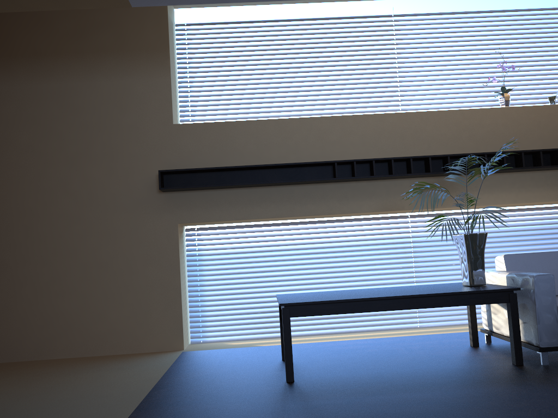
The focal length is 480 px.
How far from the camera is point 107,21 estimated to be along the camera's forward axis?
5.55 meters

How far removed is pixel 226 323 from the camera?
225 inches

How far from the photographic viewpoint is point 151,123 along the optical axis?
5.48 metres

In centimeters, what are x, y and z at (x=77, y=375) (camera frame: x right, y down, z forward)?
(-183, 140, 437)

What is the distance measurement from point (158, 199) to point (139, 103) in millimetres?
1119

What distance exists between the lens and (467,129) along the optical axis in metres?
5.61

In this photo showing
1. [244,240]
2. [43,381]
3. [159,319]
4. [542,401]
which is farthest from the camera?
[244,240]

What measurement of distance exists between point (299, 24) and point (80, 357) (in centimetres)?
468

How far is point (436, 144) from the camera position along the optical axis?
18.3ft

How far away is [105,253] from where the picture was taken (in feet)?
17.6

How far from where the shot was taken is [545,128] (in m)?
5.64

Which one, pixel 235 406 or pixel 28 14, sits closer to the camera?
pixel 235 406

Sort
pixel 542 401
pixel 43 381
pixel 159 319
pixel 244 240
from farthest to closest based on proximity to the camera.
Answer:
pixel 244 240
pixel 159 319
pixel 43 381
pixel 542 401

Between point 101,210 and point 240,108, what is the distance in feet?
6.66

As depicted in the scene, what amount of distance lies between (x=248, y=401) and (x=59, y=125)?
390 cm

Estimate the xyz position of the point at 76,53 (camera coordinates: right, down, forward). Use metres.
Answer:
(-2.31, -1.93, 5.51)

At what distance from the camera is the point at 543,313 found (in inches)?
147

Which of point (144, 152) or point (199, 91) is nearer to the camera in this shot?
point (144, 152)

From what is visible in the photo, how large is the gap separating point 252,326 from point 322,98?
2.89m

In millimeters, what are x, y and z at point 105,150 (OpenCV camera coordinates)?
(-1949, -803, 5442)

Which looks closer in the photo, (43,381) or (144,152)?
(43,381)

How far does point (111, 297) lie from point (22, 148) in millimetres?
1949

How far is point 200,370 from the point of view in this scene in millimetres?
4264
